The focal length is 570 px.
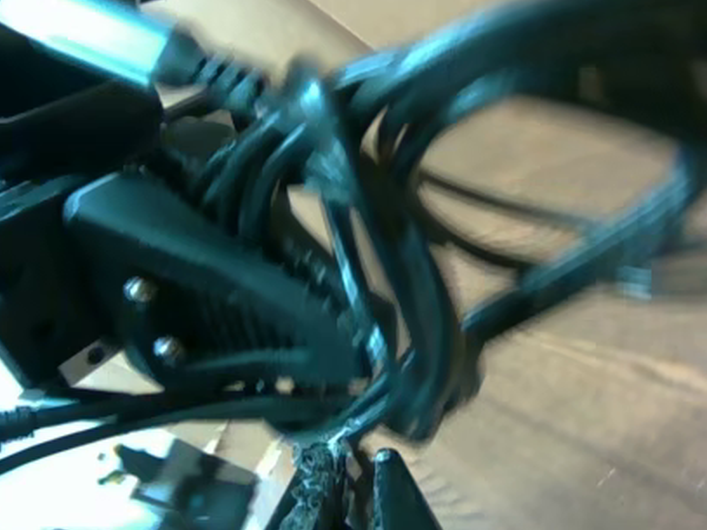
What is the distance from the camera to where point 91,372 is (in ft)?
0.534

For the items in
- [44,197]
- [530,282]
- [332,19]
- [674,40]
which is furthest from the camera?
[332,19]

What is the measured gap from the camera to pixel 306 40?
3.458ft

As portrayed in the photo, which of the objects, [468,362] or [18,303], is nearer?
[468,362]

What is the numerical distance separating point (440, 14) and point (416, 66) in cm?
81.6

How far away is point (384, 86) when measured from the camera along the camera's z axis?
0.082 m

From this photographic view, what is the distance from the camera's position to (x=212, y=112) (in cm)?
18.1

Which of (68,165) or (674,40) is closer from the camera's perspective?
(674,40)

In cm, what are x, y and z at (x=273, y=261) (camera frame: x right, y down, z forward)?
(-1.8, -0.1, 12.9)

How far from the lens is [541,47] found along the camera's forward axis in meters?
0.072

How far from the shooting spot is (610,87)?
0.251 ft

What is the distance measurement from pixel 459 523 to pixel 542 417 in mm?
121

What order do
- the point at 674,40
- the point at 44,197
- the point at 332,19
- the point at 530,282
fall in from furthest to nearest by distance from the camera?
the point at 332,19
the point at 44,197
the point at 530,282
the point at 674,40

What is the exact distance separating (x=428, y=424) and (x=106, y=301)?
0.296ft

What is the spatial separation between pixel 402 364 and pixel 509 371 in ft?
1.489

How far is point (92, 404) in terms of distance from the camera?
0.152 meters

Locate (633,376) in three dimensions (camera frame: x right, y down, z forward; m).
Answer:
(0.203, 0.081, 0.402)

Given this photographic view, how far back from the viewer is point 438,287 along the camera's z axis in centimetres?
10.1

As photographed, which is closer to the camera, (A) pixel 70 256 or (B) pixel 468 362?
(B) pixel 468 362

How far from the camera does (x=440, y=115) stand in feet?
0.270

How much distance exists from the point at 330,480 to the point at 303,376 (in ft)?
0.190

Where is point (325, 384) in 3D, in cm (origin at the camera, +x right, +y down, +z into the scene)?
(-0.7, 2.9, 13.5)

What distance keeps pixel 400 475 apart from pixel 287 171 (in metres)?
0.060
